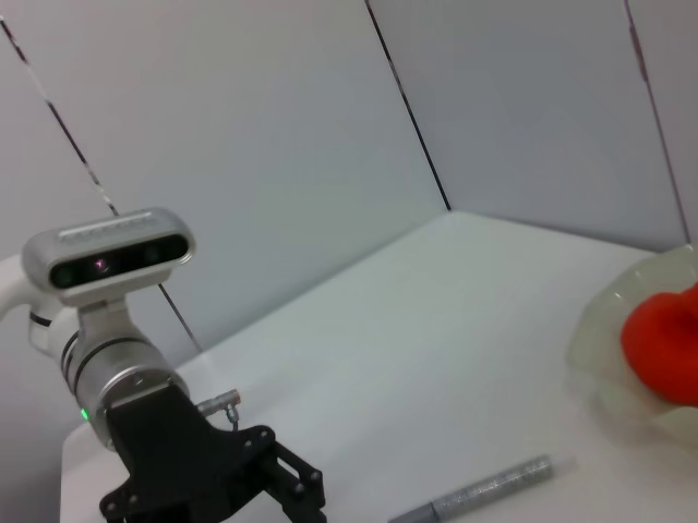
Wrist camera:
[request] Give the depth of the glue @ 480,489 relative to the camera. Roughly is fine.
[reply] 43 cm, roughly.
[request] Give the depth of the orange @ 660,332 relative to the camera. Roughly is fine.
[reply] 42 cm, roughly.
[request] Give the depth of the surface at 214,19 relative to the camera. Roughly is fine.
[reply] 79 cm, roughly.
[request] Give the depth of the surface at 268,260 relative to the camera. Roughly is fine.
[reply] 88 cm, roughly.
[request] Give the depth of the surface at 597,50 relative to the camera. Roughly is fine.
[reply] 57 cm, roughly.
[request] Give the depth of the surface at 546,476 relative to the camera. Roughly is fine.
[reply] 43 cm, roughly.
